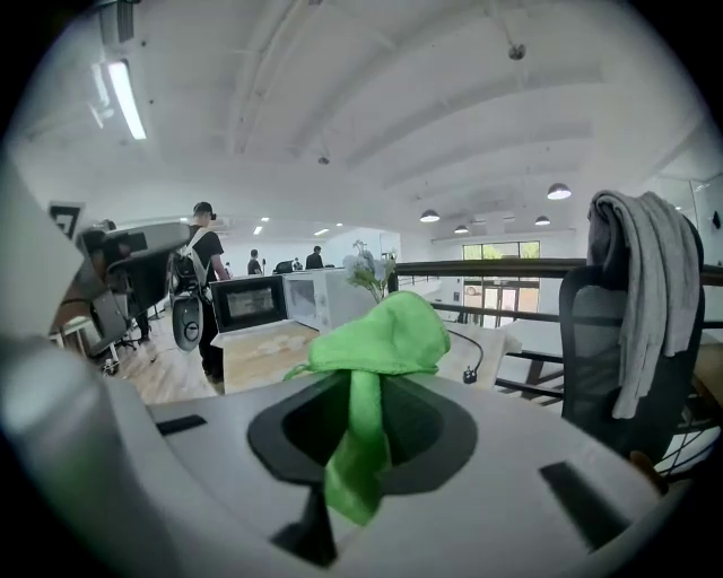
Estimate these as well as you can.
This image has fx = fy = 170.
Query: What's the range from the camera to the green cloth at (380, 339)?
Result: The depth is 10.4cm.
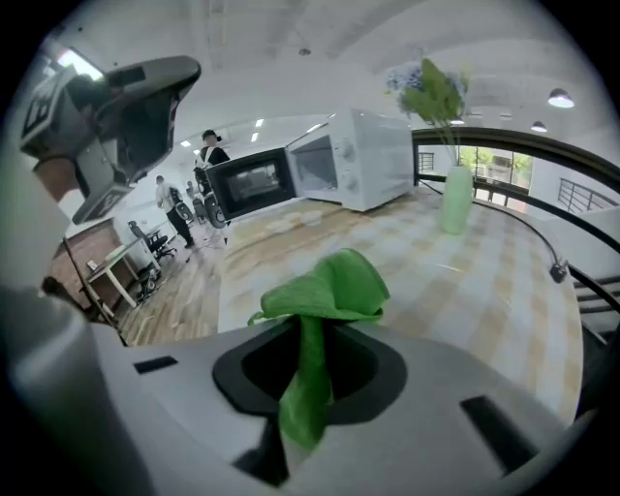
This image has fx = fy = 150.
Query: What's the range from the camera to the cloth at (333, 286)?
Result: The depth is 11.1cm.
